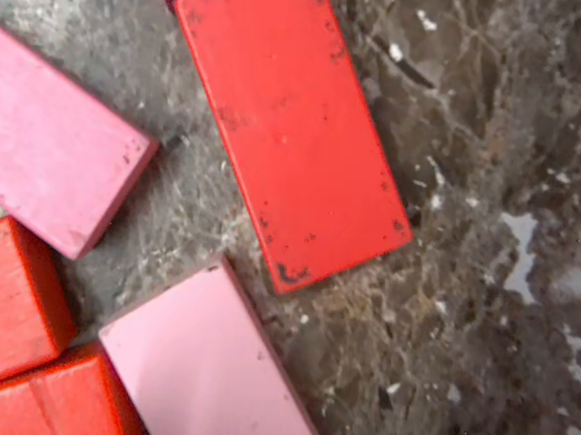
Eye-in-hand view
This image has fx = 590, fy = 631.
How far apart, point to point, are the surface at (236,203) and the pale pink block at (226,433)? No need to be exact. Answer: 2in
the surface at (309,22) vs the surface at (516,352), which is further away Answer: the surface at (516,352)
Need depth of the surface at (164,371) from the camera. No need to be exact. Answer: 5in
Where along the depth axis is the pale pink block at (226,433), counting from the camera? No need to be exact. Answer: 5in
